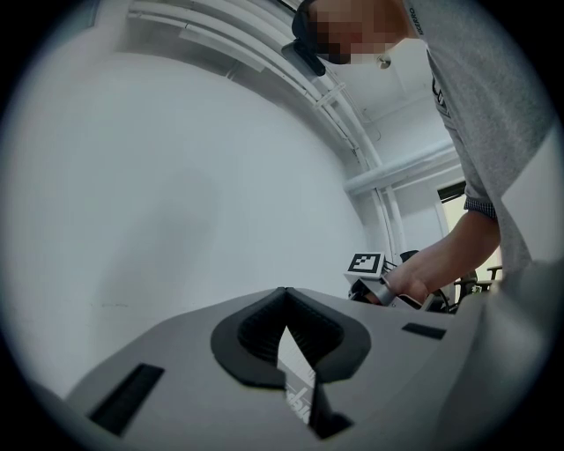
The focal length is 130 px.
The spot at <373, 218> is at a depth of one hundred sixty-four centimetres.
The z-distance from the camera to the spot at <182, 196> is forty-three centimetres.
Seen from the camera, the spot at <347, 128> lies at a depth of one hundred forty centimetres.
In camera coordinates, the spot at <240, 152> has a depth of sixty-seven centimetres.
Of the spot at <330, 208> and the spot at <268, 182>, the one nearer the lens is the spot at <268, 182>.
